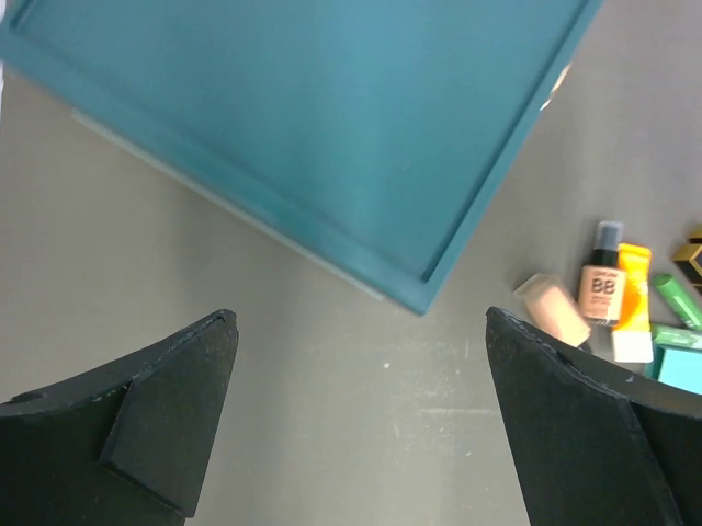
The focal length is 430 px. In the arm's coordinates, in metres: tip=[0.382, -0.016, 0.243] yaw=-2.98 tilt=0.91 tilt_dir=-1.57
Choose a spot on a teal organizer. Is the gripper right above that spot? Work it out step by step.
Teal organizer: pixel (364, 125)
Spot straight below the gripper: (309, 292)
Gap right in the image ≈ 0.015 m
Gap up in the image ≈ 0.092 m
Image right, in the arm's axes = (cos(yaw), sin(yaw)) = (cos(-2.98), sin(-2.98)) = (-0.987, -0.161)
Image up, in the arm's axes = (-sin(yaw), cos(yaw)) = (0.161, -0.987)
Move = gap right * image right + gap up * image up = 0.015 * (-0.987, -0.161) + 0.092 * (0.161, -0.987) = (0.000, -0.093) m
Target = tip + move = (0.382, -0.016) + (0.000, -0.093) = (0.382, -0.109) m
Length of the move = sqrt(0.000^2 + (-0.093)^2) = 0.093 m
Lined up (within 0.02 m)? 0.093 >= 0.02, so no
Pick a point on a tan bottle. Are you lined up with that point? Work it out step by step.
Tan bottle: pixel (600, 296)
Spot straight below the gripper: (309, 292)
Gap right in the image ≈ 0.264 m
Gap up in the image ≈ -0.004 m
Image right, in the arm's axes = (cos(yaw), sin(yaw)) = (cos(-2.98), sin(-2.98)) = (-0.987, -0.161)
Image up, in the arm's axes = (-sin(yaw), cos(yaw)) = (0.161, -0.987)
Move = gap right * image right + gap up * image up = 0.264 * (-0.987, -0.161) + (-0.004) * (0.161, -0.987) = (-0.261, -0.039) m
Target = tip + move = (0.382, -0.016) + (-0.261, -0.039) = (0.121, -0.055) m
Length of the move = sqrt((-0.261)^2 + (-0.039)^2) = 0.264 m
Lined up (within 0.02 m)? 0.264 >= 0.02, so no
